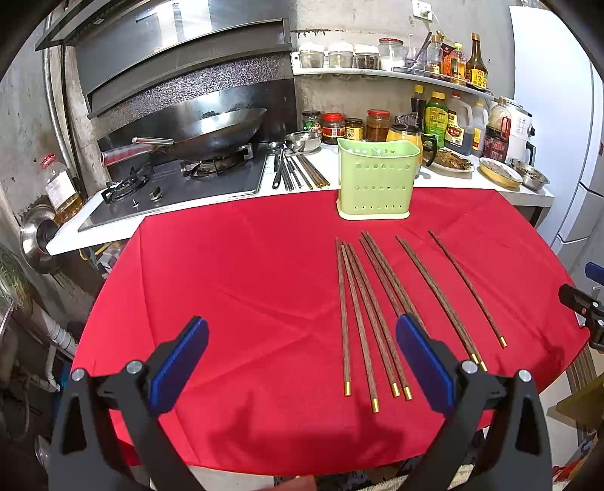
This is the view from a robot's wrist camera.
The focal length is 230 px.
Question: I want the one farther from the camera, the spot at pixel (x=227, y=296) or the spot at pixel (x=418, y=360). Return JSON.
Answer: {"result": "spot at pixel (x=227, y=296)"}

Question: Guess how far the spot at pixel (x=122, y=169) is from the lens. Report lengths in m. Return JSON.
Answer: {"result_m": 0.804}

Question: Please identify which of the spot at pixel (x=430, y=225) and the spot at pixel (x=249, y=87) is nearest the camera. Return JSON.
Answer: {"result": "spot at pixel (x=430, y=225)"}

